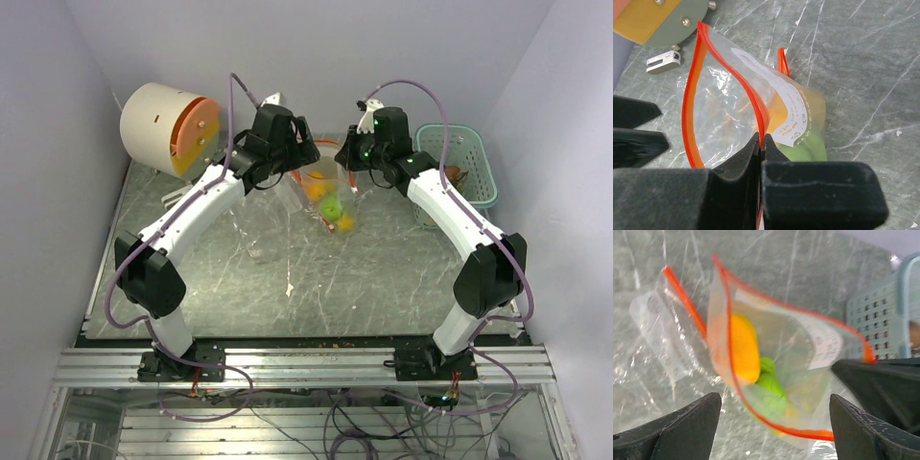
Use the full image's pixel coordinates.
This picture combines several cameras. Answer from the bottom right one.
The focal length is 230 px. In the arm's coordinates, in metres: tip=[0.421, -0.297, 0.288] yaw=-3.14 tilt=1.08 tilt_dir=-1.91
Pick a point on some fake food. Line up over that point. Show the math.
Fake food: at (746, 349)
Spot straight below the gripper: (699, 398)
Error right in the image ≈ 0.038 m
Error up in the image ≈ 0.068 m
Image right, in the arm's axes = (cos(yaw), sin(yaw)) = (cos(-3.14), sin(-3.14)) = (-1.000, -0.002)
Image up, in the arm's axes = (-sin(yaw), cos(yaw)) = (0.002, -1.000)
Move = error right × image right + error up × image up = 0.038 × (-1.000, -0.002) + 0.068 × (0.002, -1.000) = (-0.038, -0.068) m
Target = tip + move = (0.421, -0.297) + (-0.038, -0.068) = (0.383, -0.365) m
Distance to move = √((-0.038)² + (-0.068)²) = 0.078 m
Lined up already (within 0.02 m)? 0.078 ≥ 0.02, so no
